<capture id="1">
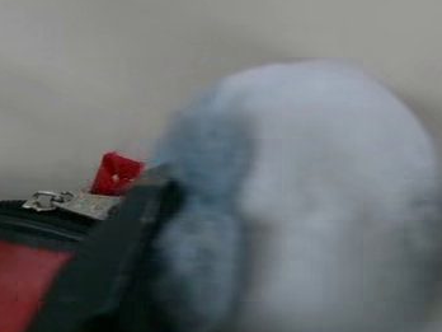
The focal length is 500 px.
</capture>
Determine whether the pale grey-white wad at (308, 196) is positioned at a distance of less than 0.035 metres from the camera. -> Nope
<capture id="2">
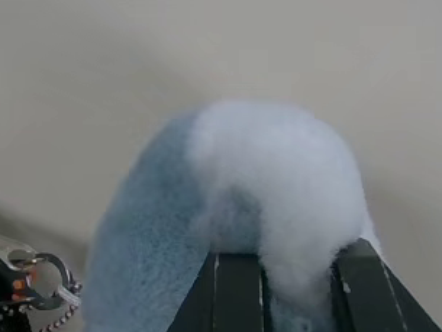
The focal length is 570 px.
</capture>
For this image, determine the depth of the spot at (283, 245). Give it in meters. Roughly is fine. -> The range from the camera to the spot at (283, 245) is 0.08 metres.
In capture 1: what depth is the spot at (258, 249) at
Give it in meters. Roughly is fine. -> From the lens, the spot at (258, 249) is about 0.08 metres away.
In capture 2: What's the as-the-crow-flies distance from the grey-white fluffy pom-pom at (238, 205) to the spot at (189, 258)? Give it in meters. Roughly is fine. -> As the crow flies, the grey-white fluffy pom-pom at (238, 205) to the spot at (189, 258) is 0.01 metres.
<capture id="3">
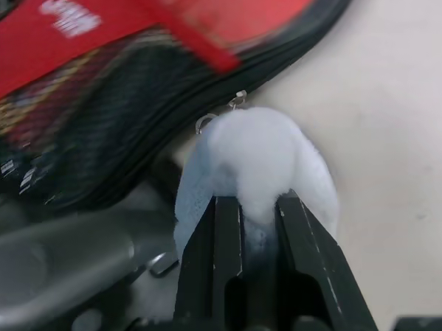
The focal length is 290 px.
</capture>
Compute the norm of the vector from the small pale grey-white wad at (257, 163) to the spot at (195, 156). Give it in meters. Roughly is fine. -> The small pale grey-white wad at (257, 163) and the spot at (195, 156) are 0.02 metres apart.
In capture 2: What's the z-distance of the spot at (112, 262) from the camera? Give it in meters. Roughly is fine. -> The scene depth at the spot at (112, 262) is 0.10 metres.
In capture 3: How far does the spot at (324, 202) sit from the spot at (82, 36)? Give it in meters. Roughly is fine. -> The estimated distance from the spot at (324, 202) to the spot at (82, 36) is 0.15 metres.
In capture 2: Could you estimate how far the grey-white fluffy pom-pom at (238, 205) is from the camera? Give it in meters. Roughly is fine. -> The camera sees the grey-white fluffy pom-pom at (238, 205) at a depth of 0.09 metres.
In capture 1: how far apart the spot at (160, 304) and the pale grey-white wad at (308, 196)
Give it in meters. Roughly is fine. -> Measured in 3D, the distance from the spot at (160, 304) to the pale grey-white wad at (308, 196) is 0.03 metres.
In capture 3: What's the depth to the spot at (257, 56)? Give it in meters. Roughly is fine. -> The distance between the lens and the spot at (257, 56) is 0.16 metres.
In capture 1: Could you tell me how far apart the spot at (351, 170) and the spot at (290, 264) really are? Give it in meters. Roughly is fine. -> The real-world distance between the spot at (351, 170) and the spot at (290, 264) is approximately 0.02 metres.
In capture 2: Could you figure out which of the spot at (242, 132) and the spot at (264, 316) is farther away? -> Comparing the spot at (264, 316) and the spot at (242, 132), the more distant object is the spot at (242, 132).
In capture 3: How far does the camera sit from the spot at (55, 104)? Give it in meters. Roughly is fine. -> Looking through the camera, the spot at (55, 104) is about 0.15 metres away.
